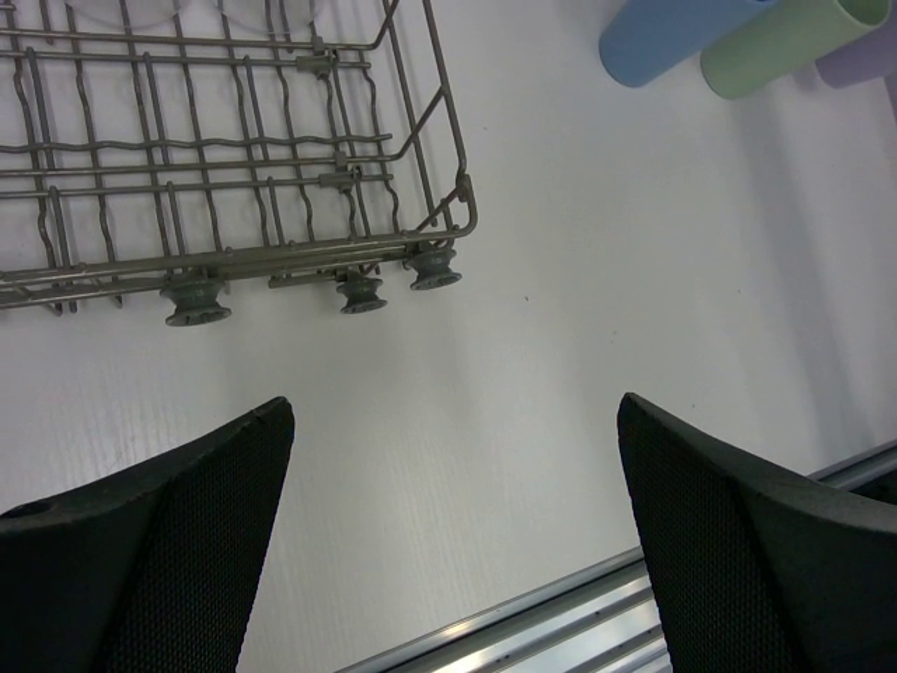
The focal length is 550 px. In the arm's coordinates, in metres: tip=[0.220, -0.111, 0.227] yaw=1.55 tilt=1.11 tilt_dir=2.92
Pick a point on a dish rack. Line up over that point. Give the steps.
Dish rack: pixel (70, 182)
Going straight down, the gripper lands at: (326, 431)
Offset right in the picture ≈ -0.152 m
Offset up in the picture ≈ 0.138 m
Picture right, in the arm's axes = (cos(yaw), sin(yaw)) = (cos(1.55), sin(1.55)) = (0.021, 1.000)
Picture up, in the arm's axes = (-sin(yaw), cos(yaw)) = (-1.000, 0.021)
Move = offset right · picture right + offset up · picture up = -0.152 · (0.021, 1.000) + 0.138 · (-1.000, 0.021) = (-0.141, -0.149) m
Goal = tip + move = (0.220, -0.111) + (-0.141, -0.149) = (0.079, -0.260) m
Distance to move = √((-0.141)² + (-0.149)²) = 0.205 m
Lined up before the move (within 0.02 m)? 0.205 ≥ 0.02, so no
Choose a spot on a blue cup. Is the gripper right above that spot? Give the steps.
Blue cup: pixel (652, 35)
Going straight down, the gripper lands at: (326, 431)
Offset right in the picture ≈ 0.228 m
Offset up in the picture ≈ 0.306 m
Picture right, in the arm's axes = (cos(yaw), sin(yaw)) = (cos(1.55), sin(1.55)) = (0.021, 1.000)
Picture up, in the arm's axes = (-sin(yaw), cos(yaw)) = (-1.000, 0.021)
Move = offset right · picture right + offset up · picture up = 0.228 · (0.021, 1.000) + 0.306 · (-1.000, 0.021) = (-0.301, 0.234) m
Goal = tip + move = (0.220, -0.111) + (-0.301, 0.234) = (-0.081, 0.123) m
Distance to move = √((-0.301)² + 0.234²) = 0.381 m
Lined up (within 0.02 m)? 0.381 ≥ 0.02, so no
